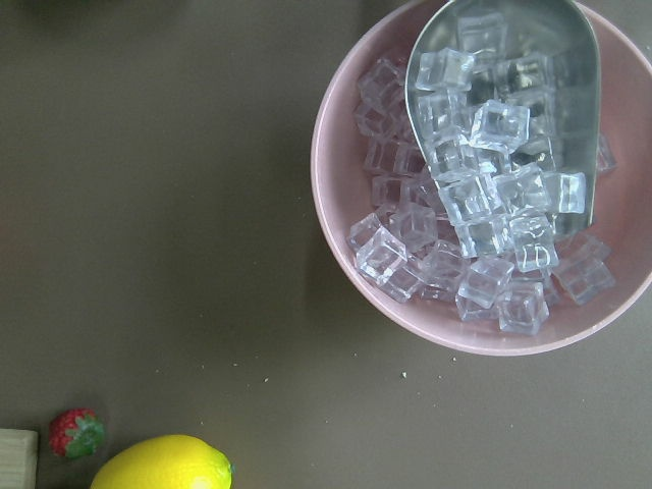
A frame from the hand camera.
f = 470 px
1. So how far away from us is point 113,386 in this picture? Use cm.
Its depth is about 33.6 centimeters.
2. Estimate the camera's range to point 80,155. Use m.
0.345 meters or so.
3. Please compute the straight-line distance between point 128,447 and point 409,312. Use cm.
Roughly 20.1 centimeters in a straight line.
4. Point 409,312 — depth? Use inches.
Point 409,312 sits about 10.7 inches away.
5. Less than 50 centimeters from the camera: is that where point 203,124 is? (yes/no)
yes
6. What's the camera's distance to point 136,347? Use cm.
Its depth is about 33.8 centimeters.
